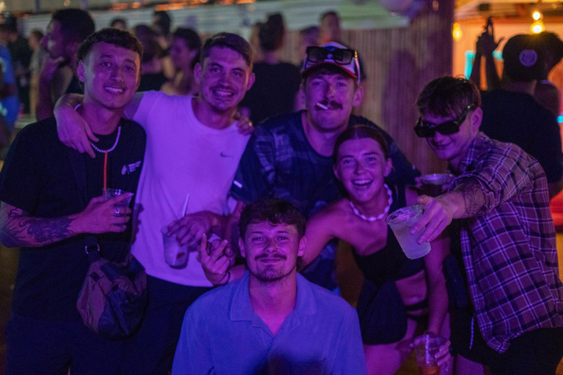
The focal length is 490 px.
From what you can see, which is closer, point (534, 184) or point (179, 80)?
point (534, 184)

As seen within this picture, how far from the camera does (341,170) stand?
99.9 inches

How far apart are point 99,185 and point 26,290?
571 mm

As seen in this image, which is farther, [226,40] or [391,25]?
[391,25]

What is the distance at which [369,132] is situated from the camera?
2.58 meters

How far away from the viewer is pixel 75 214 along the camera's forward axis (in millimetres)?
2162

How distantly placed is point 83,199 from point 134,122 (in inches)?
21.6

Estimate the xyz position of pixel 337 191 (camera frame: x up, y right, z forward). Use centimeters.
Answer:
(-2, 31, 275)

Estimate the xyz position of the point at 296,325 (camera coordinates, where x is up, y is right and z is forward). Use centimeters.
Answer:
(-62, 7, 220)

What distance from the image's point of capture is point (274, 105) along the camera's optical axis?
5.16 meters

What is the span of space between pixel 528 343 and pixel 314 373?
3.14 feet

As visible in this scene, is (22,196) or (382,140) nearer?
(22,196)

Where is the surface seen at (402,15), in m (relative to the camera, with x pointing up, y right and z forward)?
(2.55, 1.79, 7.30)

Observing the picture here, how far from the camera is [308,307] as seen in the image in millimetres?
2236

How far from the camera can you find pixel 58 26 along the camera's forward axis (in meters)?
3.96

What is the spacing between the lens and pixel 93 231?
210cm

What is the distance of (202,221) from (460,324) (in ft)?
4.71

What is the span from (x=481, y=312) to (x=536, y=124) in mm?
1493

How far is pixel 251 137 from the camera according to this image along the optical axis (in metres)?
2.76

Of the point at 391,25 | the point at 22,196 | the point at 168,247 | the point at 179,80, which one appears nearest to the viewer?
the point at 22,196

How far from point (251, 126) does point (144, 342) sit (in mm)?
1317

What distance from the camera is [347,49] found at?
2.73 m

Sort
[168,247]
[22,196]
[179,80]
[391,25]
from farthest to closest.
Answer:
[391,25] → [179,80] → [168,247] → [22,196]
